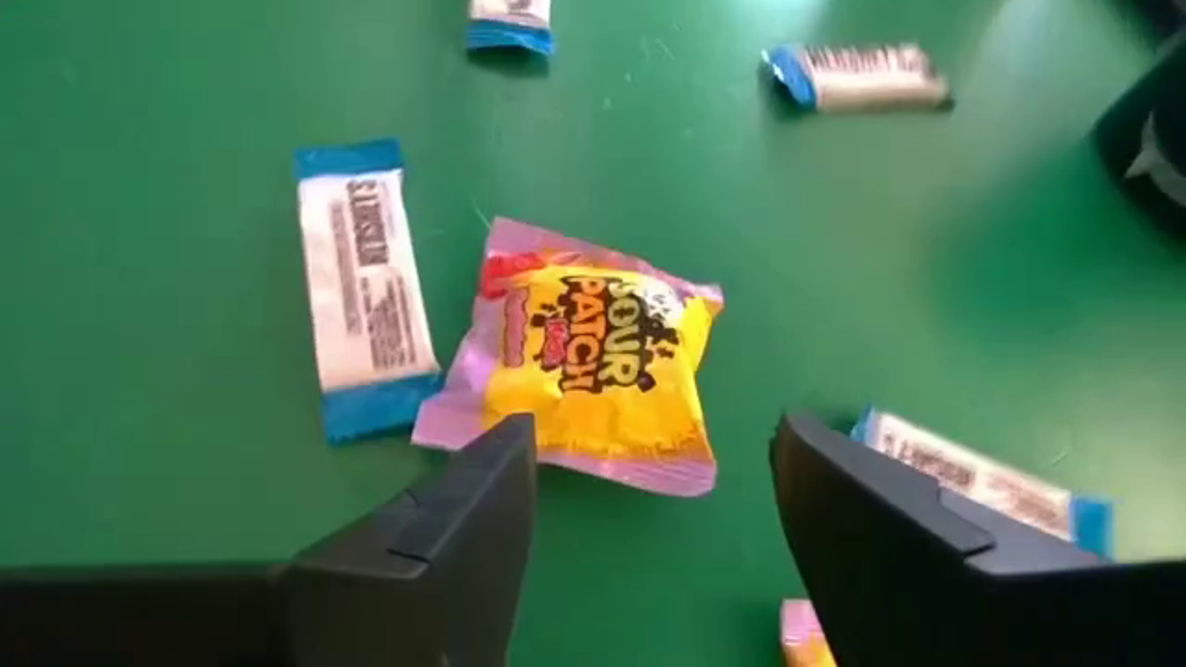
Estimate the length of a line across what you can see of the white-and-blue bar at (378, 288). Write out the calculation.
Actual span ≈ 3.0 cm
Edges: (309, 297), (419, 283)
Span in the image = √((419 - 309)² + (297 - 283)²) = 111 px
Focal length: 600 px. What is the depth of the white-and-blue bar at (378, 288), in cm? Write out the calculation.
Distance = focal length · actual span / span in the image = 600 · 3.0 / 111 = 16.2 cm
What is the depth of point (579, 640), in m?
0.15
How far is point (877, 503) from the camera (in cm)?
7.1
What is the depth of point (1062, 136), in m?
0.29
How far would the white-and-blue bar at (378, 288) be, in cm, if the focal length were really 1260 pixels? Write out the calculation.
Distance = focal length · actual span / span in the image = 1260 · 3.0 / 111 = 34.1 cm
